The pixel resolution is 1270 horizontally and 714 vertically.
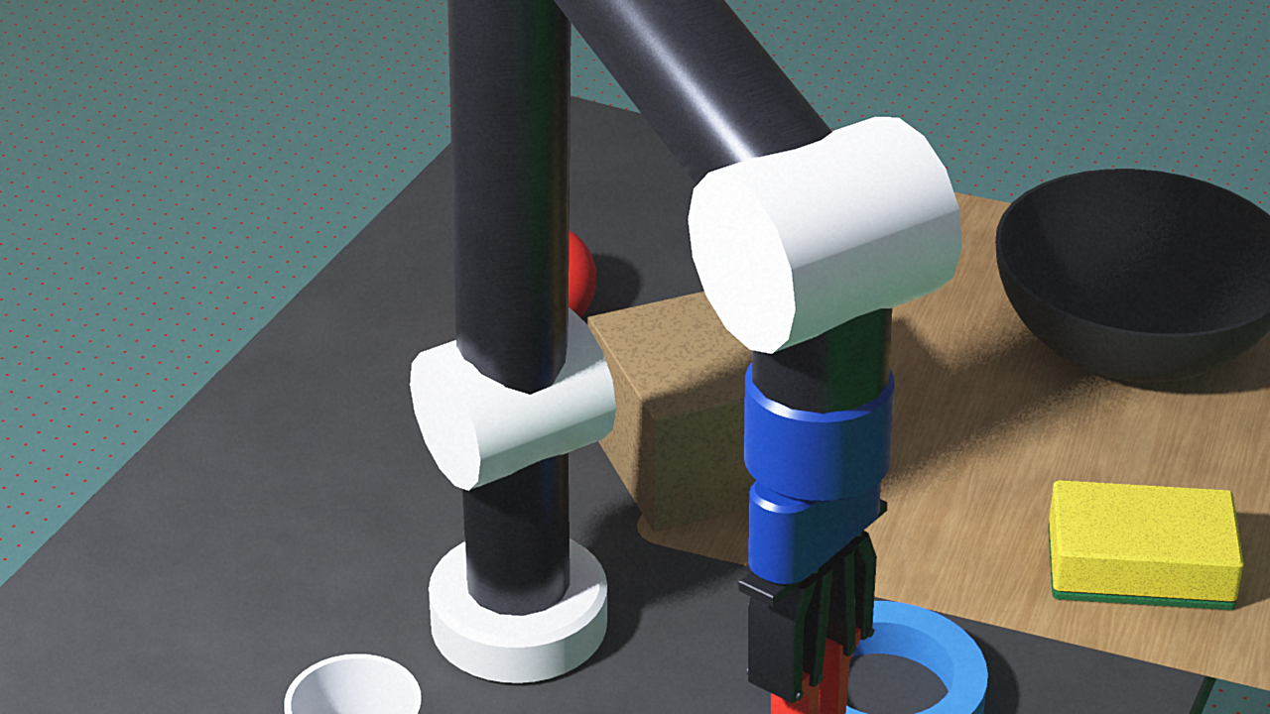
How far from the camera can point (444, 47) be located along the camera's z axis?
376.7 cm

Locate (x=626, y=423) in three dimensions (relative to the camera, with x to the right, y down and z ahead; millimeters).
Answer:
(-5, 41, 1585)

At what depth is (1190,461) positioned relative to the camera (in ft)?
5.377

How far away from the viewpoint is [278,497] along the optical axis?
1607 mm

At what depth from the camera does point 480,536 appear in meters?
1.443

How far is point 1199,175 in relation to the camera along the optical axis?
11.487 feet

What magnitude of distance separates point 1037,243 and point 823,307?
0.745 meters

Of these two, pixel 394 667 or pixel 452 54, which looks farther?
pixel 394 667

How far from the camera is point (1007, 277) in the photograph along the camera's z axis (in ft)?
5.508

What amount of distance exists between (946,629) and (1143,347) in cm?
26.1

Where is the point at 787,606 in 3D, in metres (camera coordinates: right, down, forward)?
(0.067, 0.110, 1.157)

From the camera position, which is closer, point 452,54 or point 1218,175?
point 452,54

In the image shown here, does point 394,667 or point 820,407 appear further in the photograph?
point 394,667

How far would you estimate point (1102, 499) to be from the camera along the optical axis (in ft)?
5.091

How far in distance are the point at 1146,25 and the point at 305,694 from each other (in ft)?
8.916

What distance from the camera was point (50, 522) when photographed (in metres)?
2.913

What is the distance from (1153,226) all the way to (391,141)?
1914 millimetres
